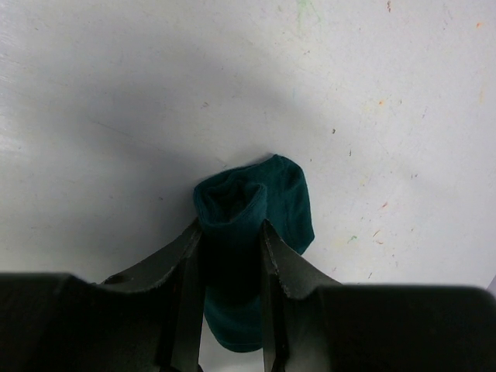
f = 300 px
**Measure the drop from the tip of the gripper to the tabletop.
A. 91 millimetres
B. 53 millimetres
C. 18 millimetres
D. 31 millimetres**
C

